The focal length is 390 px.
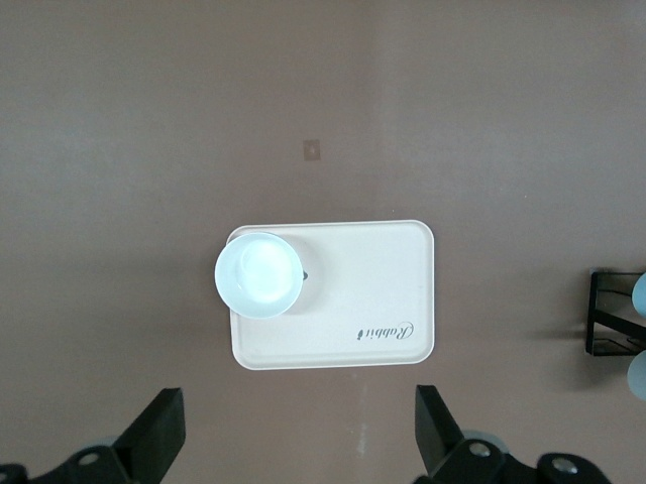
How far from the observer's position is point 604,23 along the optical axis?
1.830 ft

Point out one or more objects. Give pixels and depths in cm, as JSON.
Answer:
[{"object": "tray", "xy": [385, 291], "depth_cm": 59.3}, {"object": "white bowl", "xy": [258, 275], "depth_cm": 57.1}]

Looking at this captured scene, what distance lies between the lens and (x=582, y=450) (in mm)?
628

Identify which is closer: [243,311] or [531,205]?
[243,311]

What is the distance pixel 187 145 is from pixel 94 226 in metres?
0.184

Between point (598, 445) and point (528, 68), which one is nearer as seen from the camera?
point (528, 68)

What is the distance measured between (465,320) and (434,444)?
1.695 feet

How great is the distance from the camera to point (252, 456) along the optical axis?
618mm

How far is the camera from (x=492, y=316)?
0.602m

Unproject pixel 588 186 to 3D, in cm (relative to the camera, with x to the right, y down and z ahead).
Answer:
(39.5, -9.1, 58.3)

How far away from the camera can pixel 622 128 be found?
57.4 cm

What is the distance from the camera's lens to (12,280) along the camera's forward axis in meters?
0.581

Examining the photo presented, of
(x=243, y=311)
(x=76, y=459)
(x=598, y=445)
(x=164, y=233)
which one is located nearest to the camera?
(x=76, y=459)

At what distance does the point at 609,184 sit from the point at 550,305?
202 millimetres

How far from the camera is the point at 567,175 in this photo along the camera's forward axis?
0.581m

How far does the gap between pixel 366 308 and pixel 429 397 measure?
462 millimetres

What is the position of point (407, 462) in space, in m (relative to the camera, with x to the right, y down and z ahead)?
(0.130, 0.347, 0.624)

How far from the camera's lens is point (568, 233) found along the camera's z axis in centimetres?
59.0
